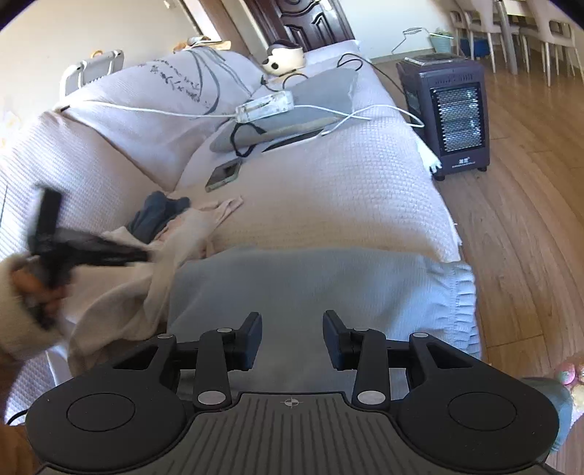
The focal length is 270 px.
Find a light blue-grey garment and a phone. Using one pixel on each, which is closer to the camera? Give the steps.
Light blue-grey garment: at (321, 285), depth: about 25.9 cm
Phone: at (223, 175), depth: about 59.6 cm
Compare the depths: 25.9 < 59.6
Answer: light blue-grey garment
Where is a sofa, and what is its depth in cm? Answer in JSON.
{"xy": [329, 183], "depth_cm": 38.3}
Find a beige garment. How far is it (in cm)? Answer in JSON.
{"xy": [175, 249], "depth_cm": 36.9}
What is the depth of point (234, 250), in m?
0.32
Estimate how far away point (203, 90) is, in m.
0.97
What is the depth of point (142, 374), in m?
0.06
